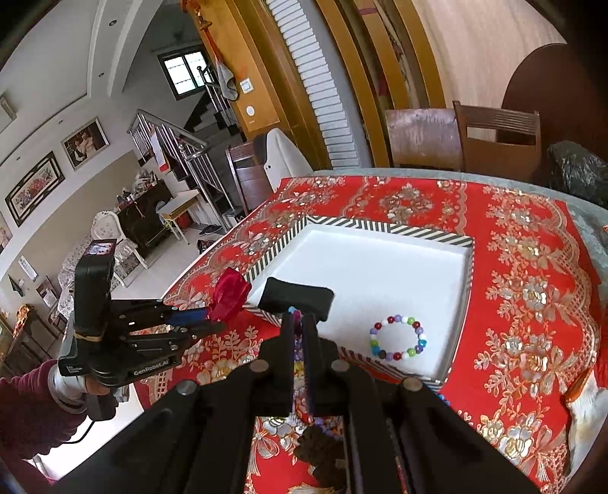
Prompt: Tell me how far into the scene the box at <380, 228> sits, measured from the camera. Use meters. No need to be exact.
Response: 0.38 meters

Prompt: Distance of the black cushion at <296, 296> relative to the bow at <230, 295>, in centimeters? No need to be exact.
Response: 11 centimeters

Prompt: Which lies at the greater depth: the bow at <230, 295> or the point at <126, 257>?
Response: the point at <126, 257>

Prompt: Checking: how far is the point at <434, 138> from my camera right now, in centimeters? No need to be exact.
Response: 76 centimeters

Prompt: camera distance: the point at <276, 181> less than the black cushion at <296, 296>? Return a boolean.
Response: false

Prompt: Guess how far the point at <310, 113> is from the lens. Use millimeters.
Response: 1101 millimeters

